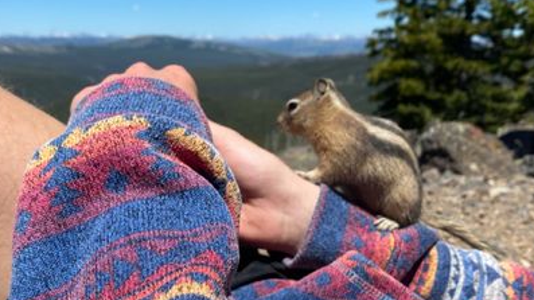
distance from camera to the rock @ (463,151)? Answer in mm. 3174 millimeters
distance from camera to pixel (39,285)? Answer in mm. 539 millimeters
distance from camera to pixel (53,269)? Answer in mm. 543 millimeters
